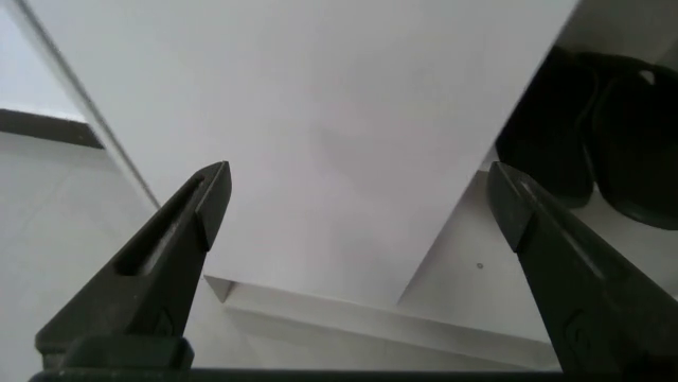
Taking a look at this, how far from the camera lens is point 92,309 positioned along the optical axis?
0.065 m

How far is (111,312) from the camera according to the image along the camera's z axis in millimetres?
64

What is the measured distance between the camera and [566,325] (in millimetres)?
84

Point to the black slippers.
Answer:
(593, 126)
